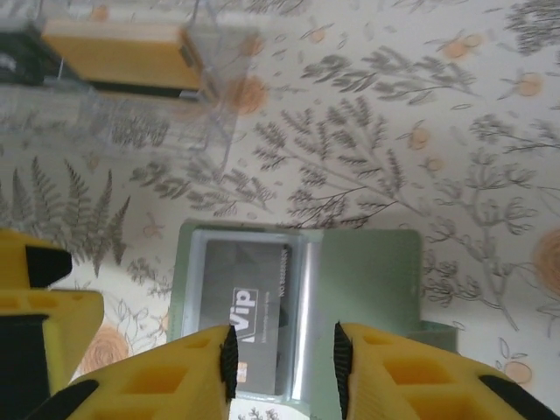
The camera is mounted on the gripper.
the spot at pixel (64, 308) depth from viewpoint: 12.9cm.
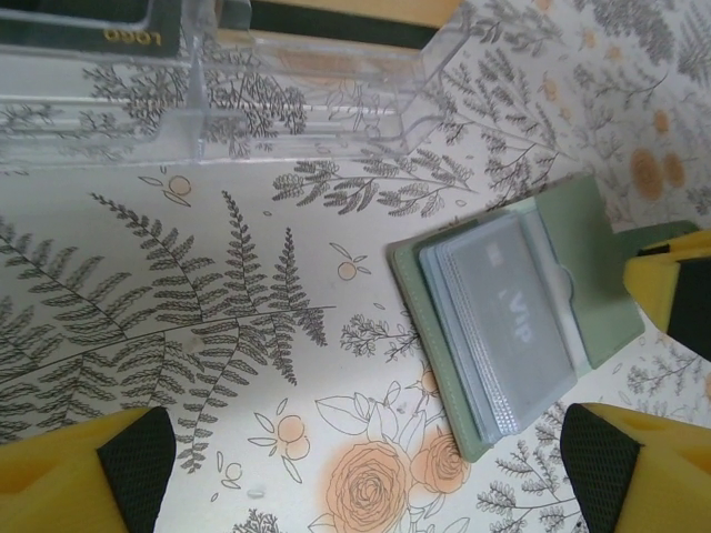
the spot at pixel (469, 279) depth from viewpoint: 19.9cm.
